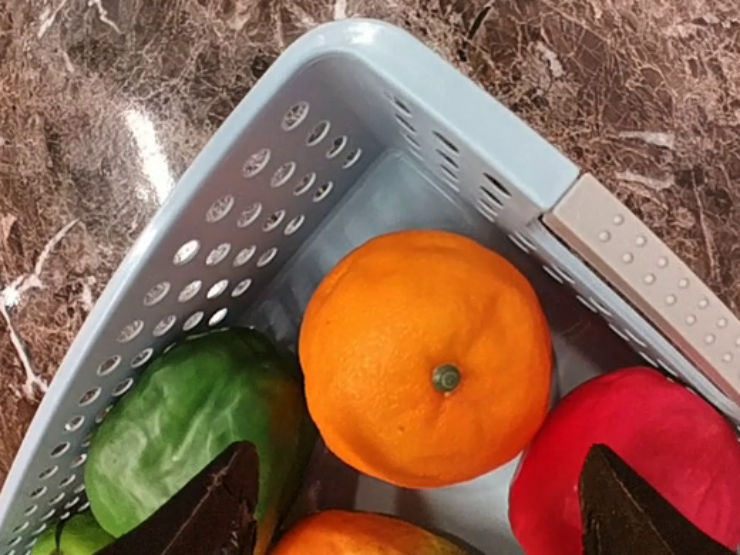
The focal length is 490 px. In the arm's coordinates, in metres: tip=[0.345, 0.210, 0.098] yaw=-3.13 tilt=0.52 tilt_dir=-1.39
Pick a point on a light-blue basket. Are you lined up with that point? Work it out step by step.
Light-blue basket: pixel (363, 138)
Spot straight below the gripper: (425, 448)
Offset right in the picture ≈ -0.023 m
Offset up in the picture ≈ 0.084 m
Picture right, in the arm's axes = (cos(yaw), sin(yaw)) = (cos(-3.13), sin(-3.13)) = (-1.000, -0.012)
Picture up, in the arm's axes = (-sin(yaw), cos(yaw)) = (0.012, -1.000)
Move = offset right * picture right + offset up * picture up = -0.023 * (-1.000, -0.012) + 0.084 * (0.012, -1.000) = (0.024, -0.084) m
Target = tip + move = (0.345, 0.210) + (0.024, -0.084) = (0.369, 0.126) m
Distance to move = sqrt(0.024^2 + (-0.084)^2) = 0.087 m
Lined up (within 0.02 m)? 0.087 >= 0.02, so no
